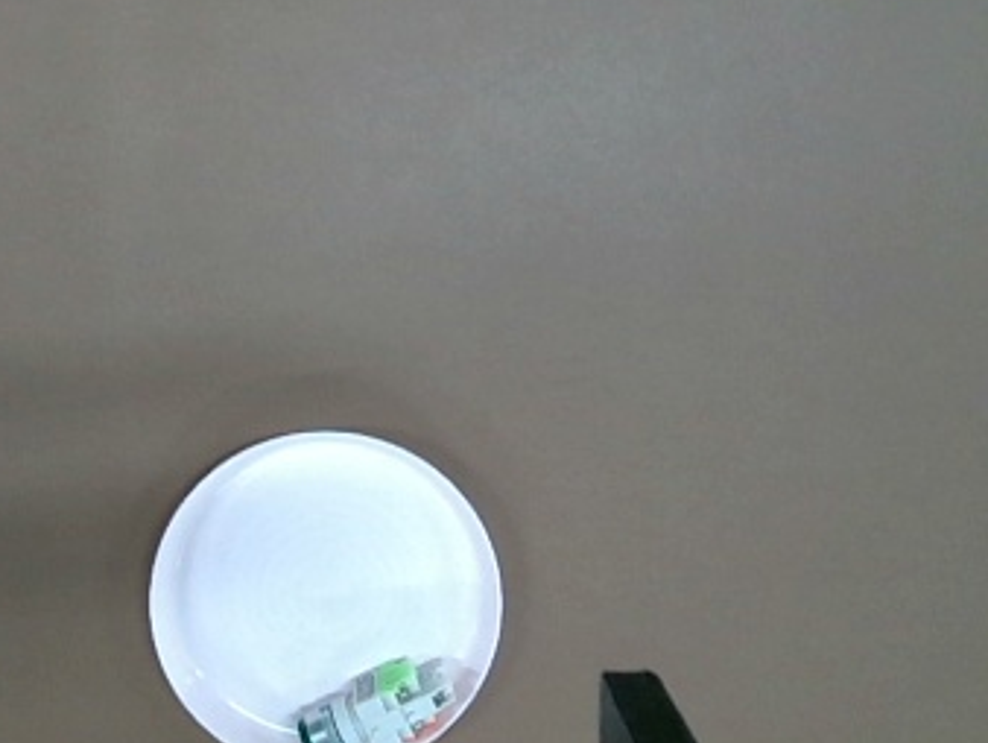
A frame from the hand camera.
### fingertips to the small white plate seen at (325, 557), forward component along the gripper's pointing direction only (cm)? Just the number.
42.7

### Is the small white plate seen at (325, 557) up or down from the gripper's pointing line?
down

